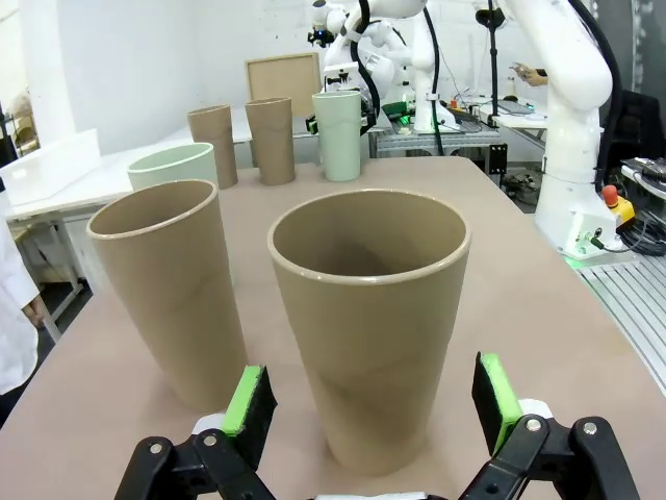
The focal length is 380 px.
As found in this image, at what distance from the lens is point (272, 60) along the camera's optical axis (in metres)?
1.866

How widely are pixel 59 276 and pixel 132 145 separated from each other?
3.576 ft

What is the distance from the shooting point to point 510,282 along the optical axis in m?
0.379

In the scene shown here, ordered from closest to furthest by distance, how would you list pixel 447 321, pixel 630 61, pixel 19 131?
1. pixel 447 321
2. pixel 19 131
3. pixel 630 61

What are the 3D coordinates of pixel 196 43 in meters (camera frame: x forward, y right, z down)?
(2.573, -1.099, -1.723)

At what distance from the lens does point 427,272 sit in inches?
4.99

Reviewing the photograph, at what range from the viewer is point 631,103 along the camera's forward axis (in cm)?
177.2

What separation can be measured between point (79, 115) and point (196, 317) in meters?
1.853

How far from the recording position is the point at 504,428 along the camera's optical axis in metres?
0.090

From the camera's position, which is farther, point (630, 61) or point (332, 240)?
point (630, 61)

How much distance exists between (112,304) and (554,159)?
0.752 meters

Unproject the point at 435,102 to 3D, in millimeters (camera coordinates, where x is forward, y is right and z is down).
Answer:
(1628, 483, -724)

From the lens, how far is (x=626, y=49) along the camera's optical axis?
7.148ft

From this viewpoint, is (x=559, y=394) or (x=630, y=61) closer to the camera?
(x=559, y=394)

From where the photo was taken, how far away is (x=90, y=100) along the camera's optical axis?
60.20 inches

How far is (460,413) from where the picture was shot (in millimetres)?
249

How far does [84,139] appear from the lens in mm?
1127

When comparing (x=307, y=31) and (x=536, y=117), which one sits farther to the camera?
(x=307, y=31)

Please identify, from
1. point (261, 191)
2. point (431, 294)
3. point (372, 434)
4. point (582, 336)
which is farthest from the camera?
point (261, 191)

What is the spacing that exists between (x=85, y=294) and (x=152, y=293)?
8.201 ft

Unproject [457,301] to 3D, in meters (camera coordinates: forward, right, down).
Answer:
(0.155, 0.053, 0.019)

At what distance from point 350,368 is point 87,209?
107.4 centimetres

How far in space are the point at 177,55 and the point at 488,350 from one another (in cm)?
283.7
